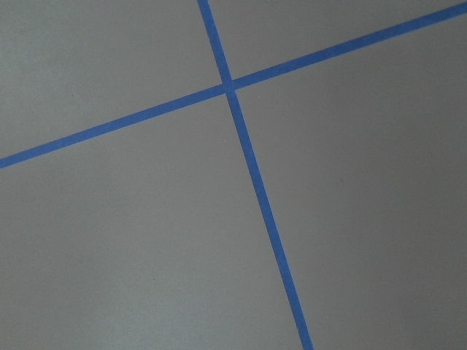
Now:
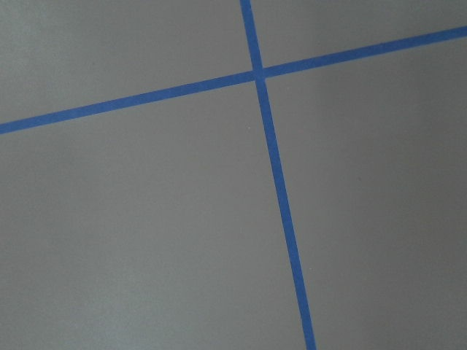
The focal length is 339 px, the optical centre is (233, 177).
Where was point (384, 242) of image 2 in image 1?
[374, 243]
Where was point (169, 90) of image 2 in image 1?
[144, 111]
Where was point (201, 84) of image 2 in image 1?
[173, 103]
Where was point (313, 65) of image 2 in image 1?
[281, 71]
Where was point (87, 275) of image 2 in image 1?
[87, 295]
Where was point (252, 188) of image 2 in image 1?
[233, 199]
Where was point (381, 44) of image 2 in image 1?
[349, 42]
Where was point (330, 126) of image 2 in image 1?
[305, 130]
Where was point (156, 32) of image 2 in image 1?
[127, 58]
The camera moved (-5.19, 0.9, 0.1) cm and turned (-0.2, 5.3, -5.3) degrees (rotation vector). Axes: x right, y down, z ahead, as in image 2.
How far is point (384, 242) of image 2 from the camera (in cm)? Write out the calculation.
Match in image 1: (374, 243)
Lens distortion: small
With the camera's turn undone = (374, 243) rotated by (0.2, -5.3, 5.3) degrees = (332, 251)
Shift in x = 332 - 384 = -52 px
Pixels from centre = 332 - 233 = 99 px
Depth = (focal length * move right - pixels from centre * move ahead) / shift = (339 * (-5.19) - 99 * 0.1) / (-52) = (-1759.41 - 9.9) / (-52) = -1769.31 / (-52) = 34.0 cm
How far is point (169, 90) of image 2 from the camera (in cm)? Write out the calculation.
Match in image 1: (144, 111)
Lens distortion: small
With the camera's turn undone = (144, 111) rotated by (0.2, -5.3, 5.3) degrees = (116, 98)
Shift in x = 116 - 169 = -53 px
Pixels from centre = 116 - 233 = -117 px
Depth = (focal length * move right - pixels from centre * move ahead) / shift = (339 * (-5.19) - (-117) * 0.1) / (-53) = (-1759.41 - (-11.7)) / (-53) = -1747.71 / (-53) = 33.0 cm
